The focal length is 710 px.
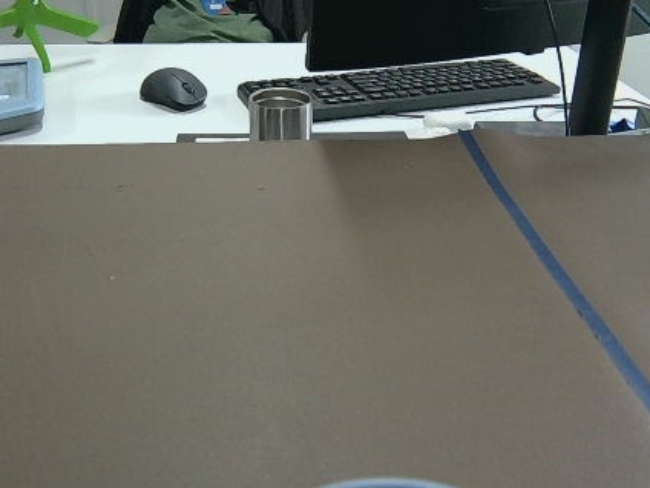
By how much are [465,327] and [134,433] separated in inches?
6.95

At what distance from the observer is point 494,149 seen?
59.0cm

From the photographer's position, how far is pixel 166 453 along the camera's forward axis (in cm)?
30.0

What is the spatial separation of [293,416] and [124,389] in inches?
3.16

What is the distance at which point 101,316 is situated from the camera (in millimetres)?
378

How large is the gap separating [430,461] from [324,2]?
433 mm

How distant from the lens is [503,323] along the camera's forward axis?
38.6 cm

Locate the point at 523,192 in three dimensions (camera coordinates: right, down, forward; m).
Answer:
(0.145, -0.038, 0.522)

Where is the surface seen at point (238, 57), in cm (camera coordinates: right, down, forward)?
(-14.3, -30.7, 114.7)

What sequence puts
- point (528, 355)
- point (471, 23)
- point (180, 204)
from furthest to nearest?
1. point (471, 23)
2. point (180, 204)
3. point (528, 355)

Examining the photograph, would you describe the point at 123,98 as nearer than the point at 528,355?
No

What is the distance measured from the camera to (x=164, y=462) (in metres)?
0.296

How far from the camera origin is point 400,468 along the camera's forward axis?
29.9cm

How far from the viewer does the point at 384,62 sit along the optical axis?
2.193 ft

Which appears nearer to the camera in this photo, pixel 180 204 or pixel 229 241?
pixel 229 241

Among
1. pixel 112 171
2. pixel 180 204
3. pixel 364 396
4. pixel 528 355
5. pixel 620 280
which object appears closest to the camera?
pixel 364 396

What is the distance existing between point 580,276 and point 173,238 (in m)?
0.249

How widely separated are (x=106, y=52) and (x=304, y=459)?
100.9 centimetres

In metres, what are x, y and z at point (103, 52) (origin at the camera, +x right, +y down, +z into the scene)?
(-0.370, -0.318, 1.152)

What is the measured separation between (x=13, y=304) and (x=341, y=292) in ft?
0.594

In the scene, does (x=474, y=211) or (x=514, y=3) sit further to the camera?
(x=514, y=3)

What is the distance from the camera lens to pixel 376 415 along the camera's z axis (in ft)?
1.065

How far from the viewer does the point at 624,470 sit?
0.304 m
